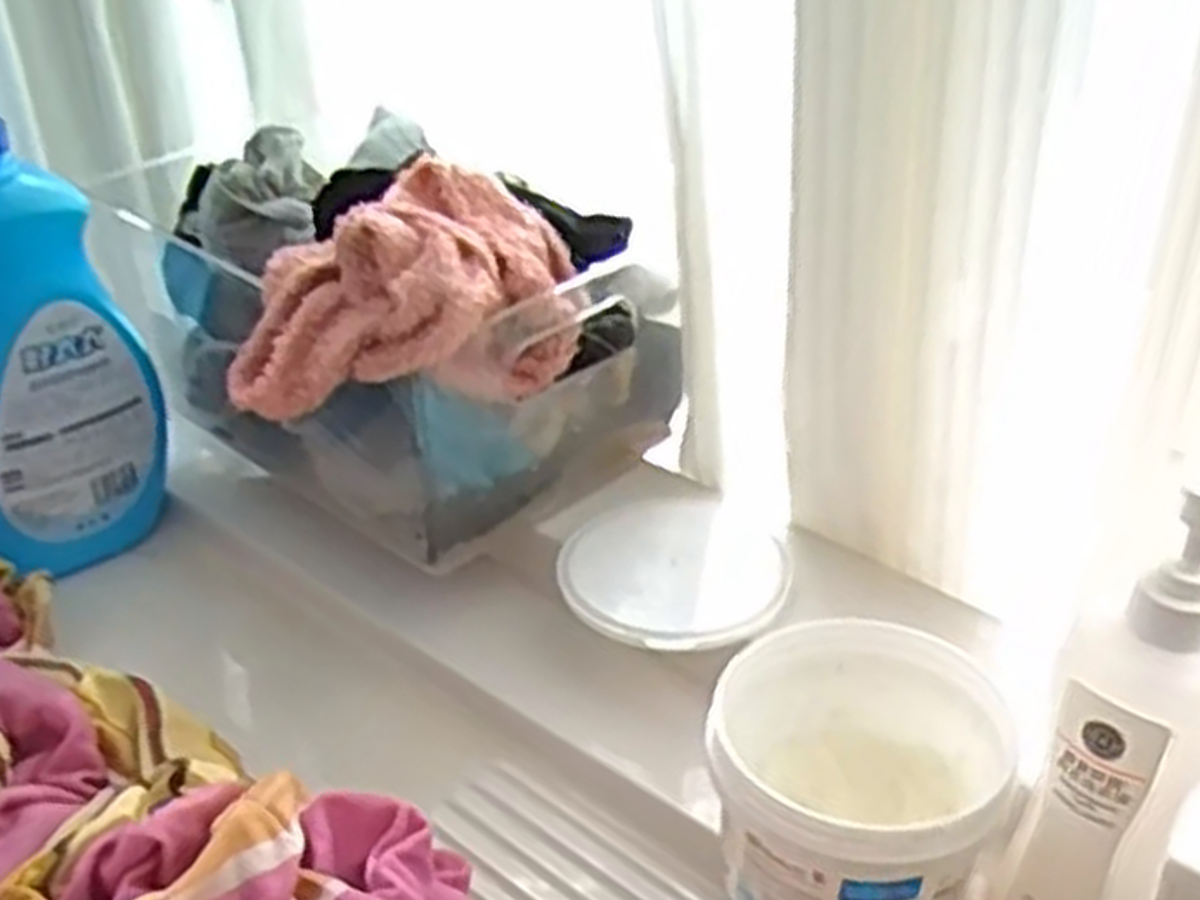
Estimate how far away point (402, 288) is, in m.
0.603
